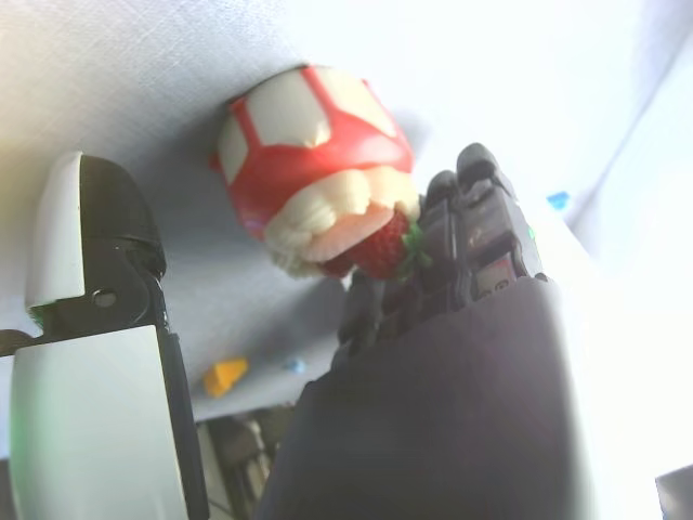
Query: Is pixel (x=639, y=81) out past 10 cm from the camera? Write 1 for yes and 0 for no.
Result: 1
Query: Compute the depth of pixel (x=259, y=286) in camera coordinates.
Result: Somewhere near 24 cm.
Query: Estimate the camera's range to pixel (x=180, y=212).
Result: Maybe 15 cm.
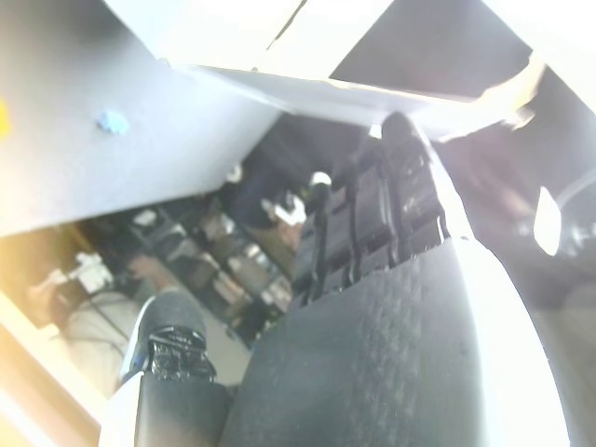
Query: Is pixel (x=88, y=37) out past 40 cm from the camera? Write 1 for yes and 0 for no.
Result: 0
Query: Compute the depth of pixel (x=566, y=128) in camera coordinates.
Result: Somewhere near 40 cm.
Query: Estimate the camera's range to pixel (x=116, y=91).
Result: Maybe 33 cm.
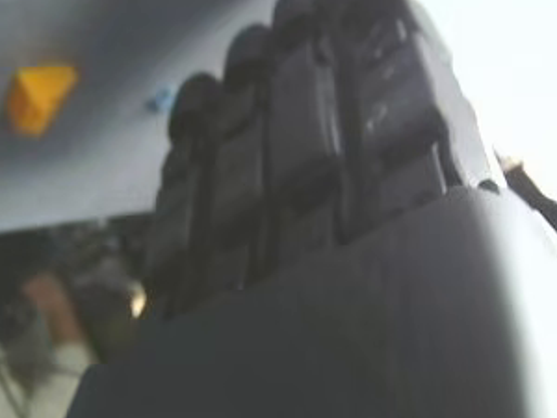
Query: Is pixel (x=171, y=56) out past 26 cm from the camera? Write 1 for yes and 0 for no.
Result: 1
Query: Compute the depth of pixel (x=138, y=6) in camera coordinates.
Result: Somewhere near 31 cm.
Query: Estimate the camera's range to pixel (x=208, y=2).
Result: Maybe 35 cm.
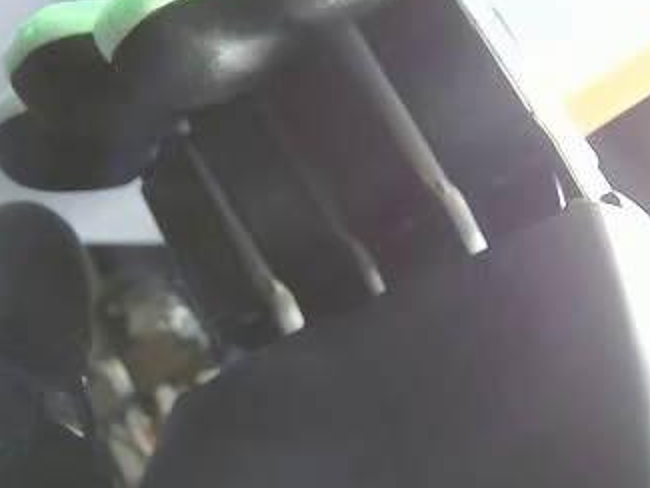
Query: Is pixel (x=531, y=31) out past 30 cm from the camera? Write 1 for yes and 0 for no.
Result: 0
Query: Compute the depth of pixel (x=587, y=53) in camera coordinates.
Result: Somewhere near 24 cm.
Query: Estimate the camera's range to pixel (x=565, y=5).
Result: Maybe 24 cm.
